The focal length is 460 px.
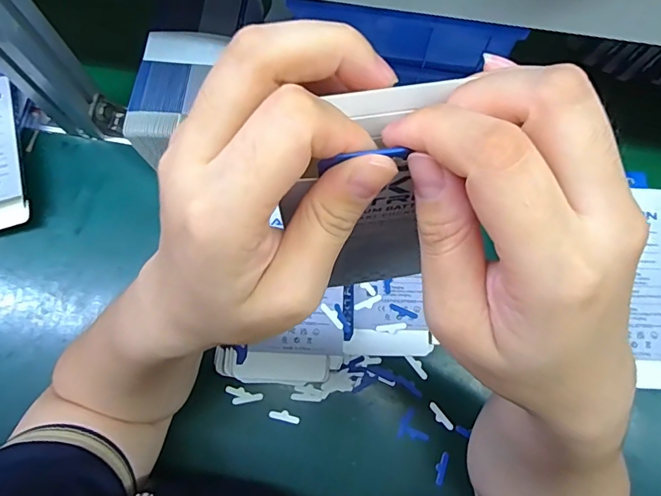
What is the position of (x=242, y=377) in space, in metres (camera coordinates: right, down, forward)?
(-0.072, 0.107, 0.378)

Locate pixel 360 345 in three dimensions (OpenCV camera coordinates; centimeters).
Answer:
(2.7, 8.7, 41.1)

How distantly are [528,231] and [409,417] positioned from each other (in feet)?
1.042

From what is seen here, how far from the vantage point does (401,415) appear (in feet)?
1.310

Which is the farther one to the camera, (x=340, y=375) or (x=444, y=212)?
(x=340, y=375)

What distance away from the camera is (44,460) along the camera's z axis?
0.260 metres

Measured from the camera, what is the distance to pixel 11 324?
16.45 inches

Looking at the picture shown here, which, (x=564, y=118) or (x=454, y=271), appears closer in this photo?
(x=564, y=118)

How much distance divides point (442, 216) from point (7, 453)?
0.275 meters

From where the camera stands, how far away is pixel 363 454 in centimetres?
39.2

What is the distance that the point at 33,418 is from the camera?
30.9 centimetres

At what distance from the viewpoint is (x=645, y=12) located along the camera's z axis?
284mm

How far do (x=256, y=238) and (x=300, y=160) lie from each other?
27 mm

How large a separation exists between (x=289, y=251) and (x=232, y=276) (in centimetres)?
2.1

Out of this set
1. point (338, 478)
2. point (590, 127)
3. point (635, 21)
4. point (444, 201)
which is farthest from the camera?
point (338, 478)

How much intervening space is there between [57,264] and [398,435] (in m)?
0.357

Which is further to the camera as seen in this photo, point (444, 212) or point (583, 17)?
point (583, 17)

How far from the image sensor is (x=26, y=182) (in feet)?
1.445

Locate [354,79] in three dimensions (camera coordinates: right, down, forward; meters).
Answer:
(0.007, -0.050, 0.137)

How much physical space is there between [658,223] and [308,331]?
294 mm

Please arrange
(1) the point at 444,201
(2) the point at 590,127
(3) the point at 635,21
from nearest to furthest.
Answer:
(2) the point at 590,127
(1) the point at 444,201
(3) the point at 635,21

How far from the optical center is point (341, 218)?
5.83 inches

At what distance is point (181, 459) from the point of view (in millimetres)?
374
